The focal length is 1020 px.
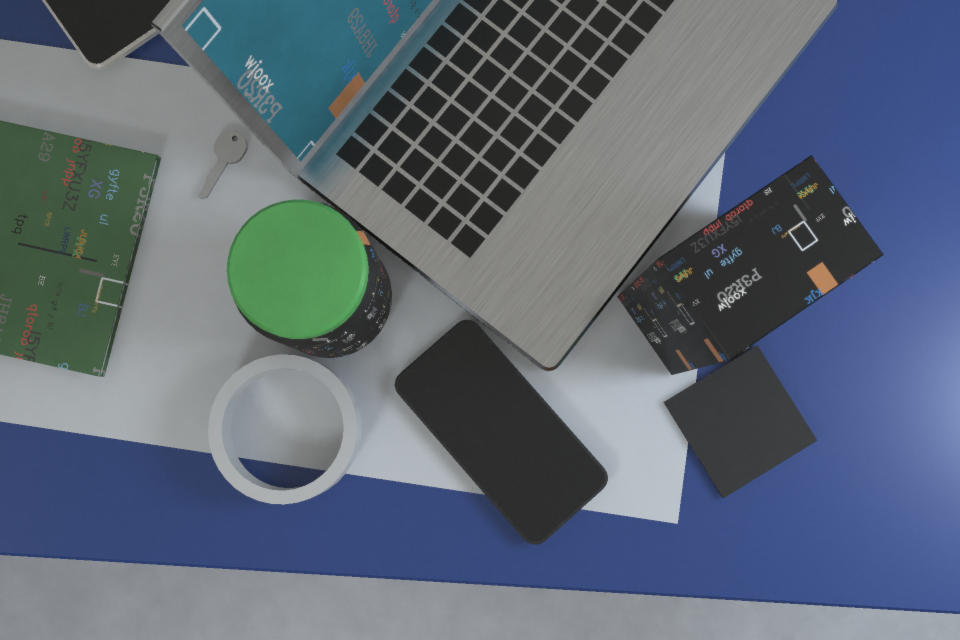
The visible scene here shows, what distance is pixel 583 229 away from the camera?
658 mm

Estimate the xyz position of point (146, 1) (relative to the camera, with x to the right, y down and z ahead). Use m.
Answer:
(-0.222, -0.212, 0.678)

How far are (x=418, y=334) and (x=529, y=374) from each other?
7.7 cm

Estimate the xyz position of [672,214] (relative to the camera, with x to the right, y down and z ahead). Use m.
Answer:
(0.125, -0.068, 0.659)

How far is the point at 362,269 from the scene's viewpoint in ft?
1.77

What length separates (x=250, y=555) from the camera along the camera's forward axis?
25.62 inches

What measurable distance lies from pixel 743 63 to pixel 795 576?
334mm

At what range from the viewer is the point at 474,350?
2.146ft

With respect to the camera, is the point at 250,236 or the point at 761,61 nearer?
the point at 250,236

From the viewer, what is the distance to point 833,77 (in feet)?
2.24

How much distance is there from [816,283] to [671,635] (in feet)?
2.95

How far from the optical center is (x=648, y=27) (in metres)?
0.67

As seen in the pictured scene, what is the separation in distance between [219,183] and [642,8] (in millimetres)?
303

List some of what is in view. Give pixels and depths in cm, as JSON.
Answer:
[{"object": "jar", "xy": [309, 279], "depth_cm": 53.8}, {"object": "box", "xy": [749, 270], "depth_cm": 50.9}]

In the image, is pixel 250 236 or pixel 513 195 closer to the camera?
pixel 250 236

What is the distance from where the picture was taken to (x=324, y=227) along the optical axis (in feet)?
1.77

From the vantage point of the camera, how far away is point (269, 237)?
54.0cm
